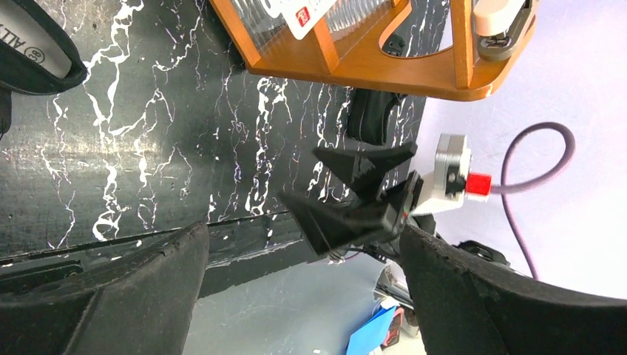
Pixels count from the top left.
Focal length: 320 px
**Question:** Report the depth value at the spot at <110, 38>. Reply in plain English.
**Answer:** The depth is 0.313 m.

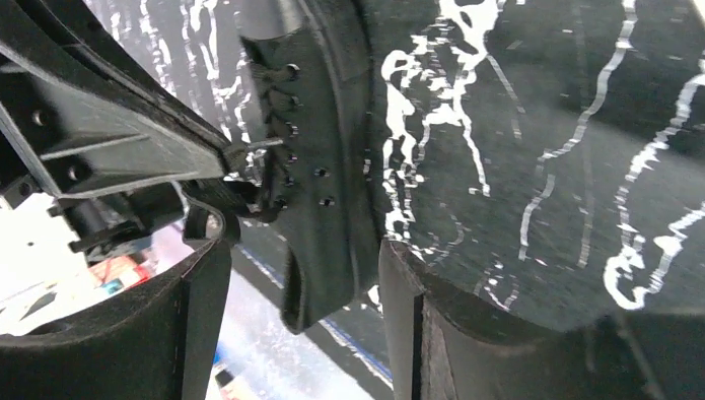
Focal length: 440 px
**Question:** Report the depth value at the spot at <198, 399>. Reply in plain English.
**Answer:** The depth is 0.104 m.

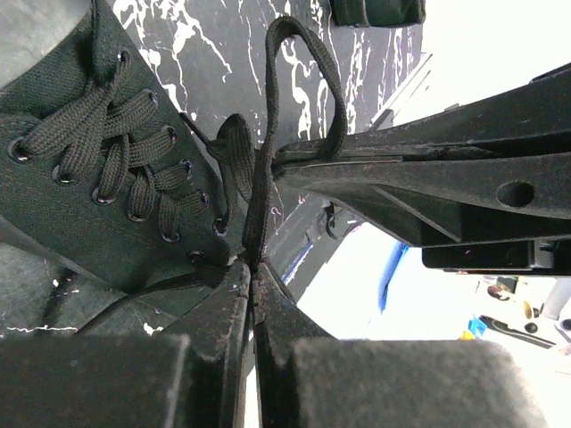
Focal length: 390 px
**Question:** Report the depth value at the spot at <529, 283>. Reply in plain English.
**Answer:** The depth is 2.700 m.

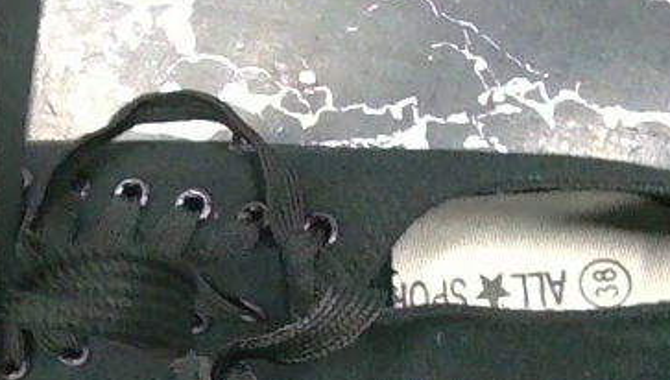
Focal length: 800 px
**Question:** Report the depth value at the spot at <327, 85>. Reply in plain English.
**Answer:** The depth is 0.251 m.

